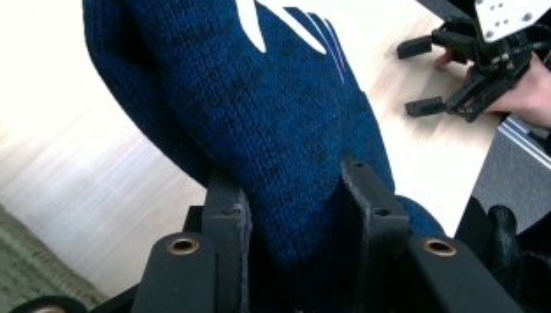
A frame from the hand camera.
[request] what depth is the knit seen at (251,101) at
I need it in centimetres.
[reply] approx. 8.9 centimetres
